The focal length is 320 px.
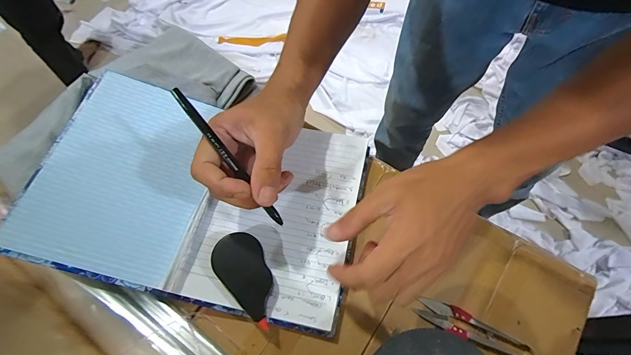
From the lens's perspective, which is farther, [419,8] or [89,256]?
[419,8]

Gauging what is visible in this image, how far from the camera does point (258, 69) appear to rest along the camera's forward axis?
1.421 metres

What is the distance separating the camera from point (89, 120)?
33.9 centimetres

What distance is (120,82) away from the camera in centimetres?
36.0

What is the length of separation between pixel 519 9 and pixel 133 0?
1819 mm

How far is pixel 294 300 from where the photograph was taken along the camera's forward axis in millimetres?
289

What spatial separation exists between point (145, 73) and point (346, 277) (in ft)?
1.112

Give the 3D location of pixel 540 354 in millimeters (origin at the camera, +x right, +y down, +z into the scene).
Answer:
(199, 157, 274)

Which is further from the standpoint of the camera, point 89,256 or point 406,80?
point 406,80

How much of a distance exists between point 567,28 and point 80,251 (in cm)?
62.9

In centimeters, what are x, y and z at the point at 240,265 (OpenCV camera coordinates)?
(-7.0, 8.3, 30.0)

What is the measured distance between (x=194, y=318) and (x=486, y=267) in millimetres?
287

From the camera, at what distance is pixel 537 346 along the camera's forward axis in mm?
276

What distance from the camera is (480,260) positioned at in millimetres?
311

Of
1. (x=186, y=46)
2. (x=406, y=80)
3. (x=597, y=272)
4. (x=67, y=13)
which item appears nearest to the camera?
(x=186, y=46)

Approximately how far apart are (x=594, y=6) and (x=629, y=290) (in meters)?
0.968

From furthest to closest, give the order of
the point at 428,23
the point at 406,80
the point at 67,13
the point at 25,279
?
the point at 67,13 → the point at 406,80 → the point at 428,23 → the point at 25,279

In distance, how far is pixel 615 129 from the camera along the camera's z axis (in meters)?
0.248

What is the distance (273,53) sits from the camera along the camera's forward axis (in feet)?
4.778

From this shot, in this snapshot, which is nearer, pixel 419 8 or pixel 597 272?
pixel 419 8

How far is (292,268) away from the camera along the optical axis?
11.90 inches

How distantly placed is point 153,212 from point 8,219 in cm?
11.4

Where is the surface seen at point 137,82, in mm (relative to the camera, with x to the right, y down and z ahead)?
(-197, -105, 363)
